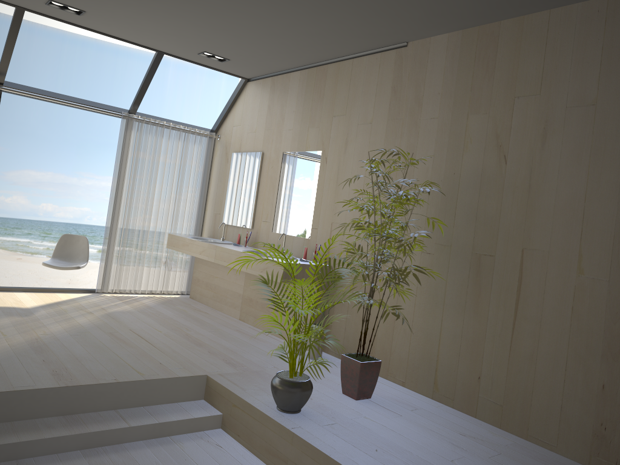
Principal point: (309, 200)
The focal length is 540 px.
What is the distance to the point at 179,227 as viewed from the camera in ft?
21.8

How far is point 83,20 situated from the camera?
5.11m

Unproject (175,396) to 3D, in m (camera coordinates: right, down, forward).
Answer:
(-0.90, 1.31, 3.59)

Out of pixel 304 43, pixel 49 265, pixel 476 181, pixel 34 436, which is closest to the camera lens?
pixel 34 436

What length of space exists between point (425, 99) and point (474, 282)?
1499mm

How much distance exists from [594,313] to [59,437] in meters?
3.06

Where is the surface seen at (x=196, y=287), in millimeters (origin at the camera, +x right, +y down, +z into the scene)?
(-1393, 1067, 6575)

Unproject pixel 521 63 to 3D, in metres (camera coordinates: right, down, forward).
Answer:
(1.44, -0.93, 3.66)

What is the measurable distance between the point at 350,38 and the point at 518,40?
57.0 inches

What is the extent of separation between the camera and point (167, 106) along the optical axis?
1636 centimetres

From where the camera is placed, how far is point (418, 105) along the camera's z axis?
4334 mm

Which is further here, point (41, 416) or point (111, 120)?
point (111, 120)

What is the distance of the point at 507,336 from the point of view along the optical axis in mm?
3483

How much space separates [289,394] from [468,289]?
57.8 inches

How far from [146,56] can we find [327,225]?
13022mm

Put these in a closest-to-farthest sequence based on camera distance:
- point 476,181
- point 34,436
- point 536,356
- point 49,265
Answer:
point 34,436, point 536,356, point 476,181, point 49,265

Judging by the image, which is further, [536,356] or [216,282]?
[216,282]

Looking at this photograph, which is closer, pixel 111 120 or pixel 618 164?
pixel 618 164

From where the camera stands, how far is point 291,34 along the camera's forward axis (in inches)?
186

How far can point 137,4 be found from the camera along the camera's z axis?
4.48m

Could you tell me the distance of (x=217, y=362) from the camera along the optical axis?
407 cm

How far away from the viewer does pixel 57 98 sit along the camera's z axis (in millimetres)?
5787

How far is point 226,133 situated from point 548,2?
423 centimetres
